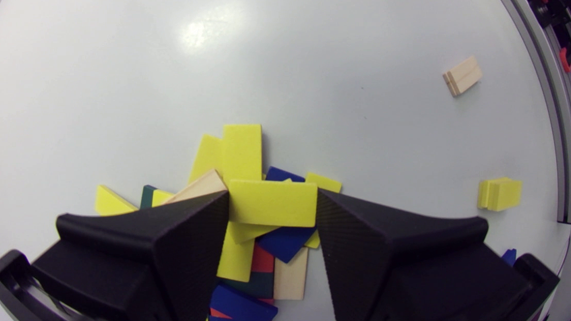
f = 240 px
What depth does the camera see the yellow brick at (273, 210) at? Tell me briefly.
The yellow brick at (273, 210) sits about 14.0 cm away.
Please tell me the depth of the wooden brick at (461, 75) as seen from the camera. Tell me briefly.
About 13.1 cm from the camera.
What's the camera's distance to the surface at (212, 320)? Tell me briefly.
About 13.2 cm.
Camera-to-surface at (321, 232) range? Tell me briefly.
It's about 12.7 cm away.
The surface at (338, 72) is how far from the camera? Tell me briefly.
Its depth is about 13.7 cm.
